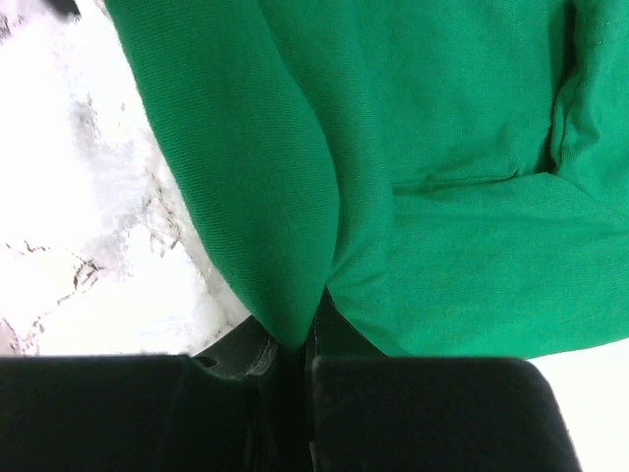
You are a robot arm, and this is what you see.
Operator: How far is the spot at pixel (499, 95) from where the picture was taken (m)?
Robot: 0.154 meters
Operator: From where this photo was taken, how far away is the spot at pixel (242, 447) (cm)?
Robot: 6.1 centimeters
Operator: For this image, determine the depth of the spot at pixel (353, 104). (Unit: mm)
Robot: 132 millimeters
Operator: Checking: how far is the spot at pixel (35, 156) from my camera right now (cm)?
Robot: 13.8 centimeters
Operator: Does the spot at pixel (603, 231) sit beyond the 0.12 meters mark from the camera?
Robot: yes
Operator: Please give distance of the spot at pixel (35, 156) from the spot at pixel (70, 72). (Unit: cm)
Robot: 3.3 centimeters
